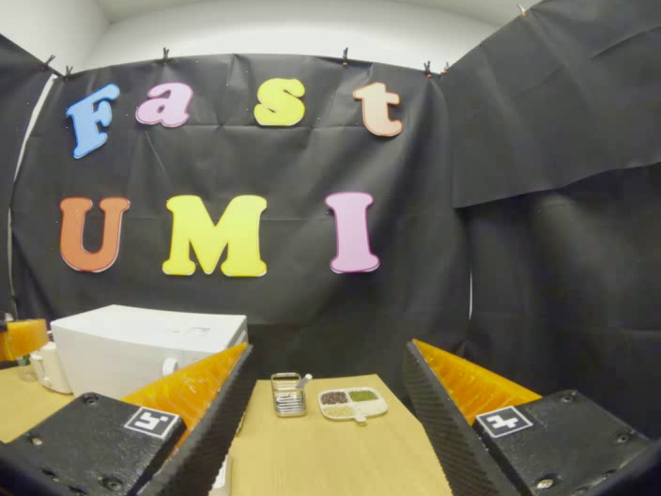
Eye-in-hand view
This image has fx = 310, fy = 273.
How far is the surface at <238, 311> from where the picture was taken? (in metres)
0.966
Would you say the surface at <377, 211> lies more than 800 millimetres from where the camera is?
yes
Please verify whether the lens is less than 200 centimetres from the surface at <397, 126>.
yes
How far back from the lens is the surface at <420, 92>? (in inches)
44.2
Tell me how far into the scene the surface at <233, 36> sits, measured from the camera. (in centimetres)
115.2
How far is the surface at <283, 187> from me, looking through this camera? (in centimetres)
103.6
